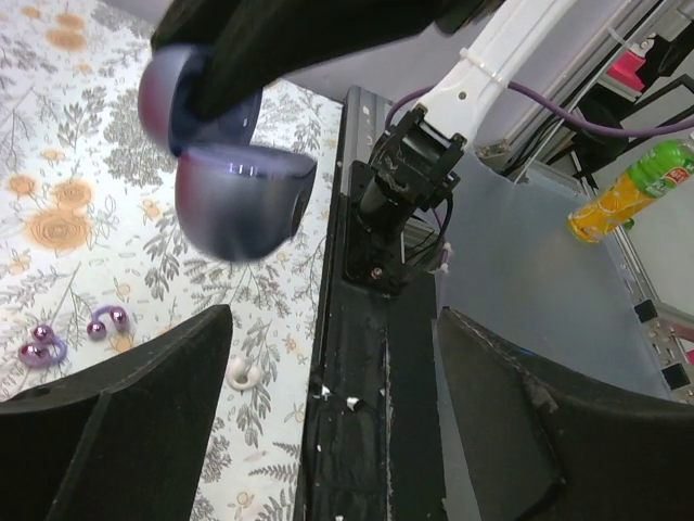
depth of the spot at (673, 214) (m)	2.108
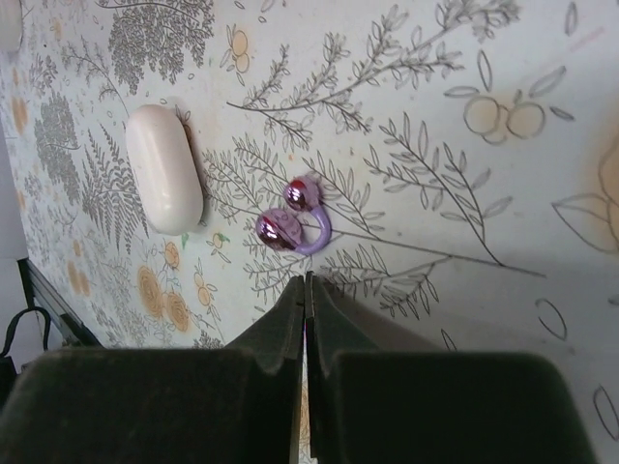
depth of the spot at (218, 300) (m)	0.211
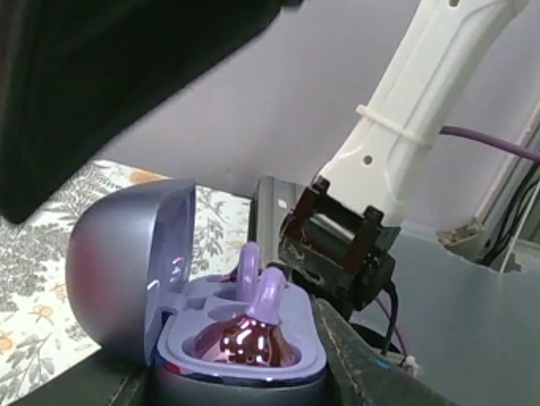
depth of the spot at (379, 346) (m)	0.578
